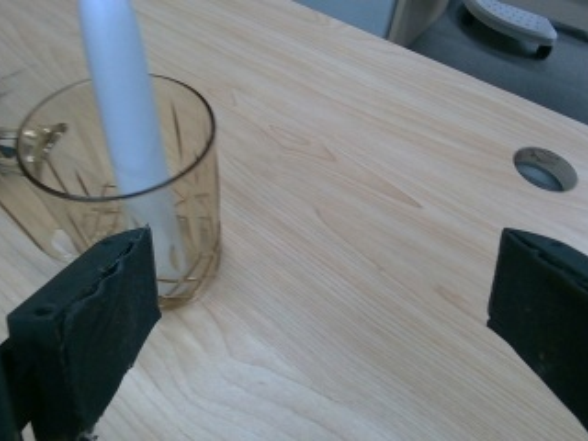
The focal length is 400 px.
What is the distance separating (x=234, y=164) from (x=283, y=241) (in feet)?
0.248

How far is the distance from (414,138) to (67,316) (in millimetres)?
307

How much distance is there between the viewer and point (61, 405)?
0.062m

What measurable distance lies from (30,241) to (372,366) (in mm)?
213

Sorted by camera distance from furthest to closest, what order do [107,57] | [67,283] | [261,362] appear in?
[261,362] > [107,57] > [67,283]

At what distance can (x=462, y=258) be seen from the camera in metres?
0.258

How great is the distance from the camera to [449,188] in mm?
295

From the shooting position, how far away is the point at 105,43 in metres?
0.153

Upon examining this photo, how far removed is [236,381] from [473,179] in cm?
22.4

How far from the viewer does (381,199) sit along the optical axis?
0.282 m

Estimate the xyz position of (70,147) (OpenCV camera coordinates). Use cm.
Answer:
(-10.5, -3.4, 18.7)

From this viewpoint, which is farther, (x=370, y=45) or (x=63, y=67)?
(x=370, y=45)

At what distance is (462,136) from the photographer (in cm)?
33.2

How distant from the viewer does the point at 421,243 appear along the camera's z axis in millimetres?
263

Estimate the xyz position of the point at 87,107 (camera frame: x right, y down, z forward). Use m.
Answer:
(-0.096, -0.052, 0.183)

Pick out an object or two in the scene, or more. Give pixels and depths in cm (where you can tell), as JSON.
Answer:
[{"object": "toothbrush handle", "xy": [127, 120], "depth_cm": 16.7}, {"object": "mug", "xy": [122, 190]}]

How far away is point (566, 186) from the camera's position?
30.9cm

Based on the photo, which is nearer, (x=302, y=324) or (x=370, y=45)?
(x=302, y=324)
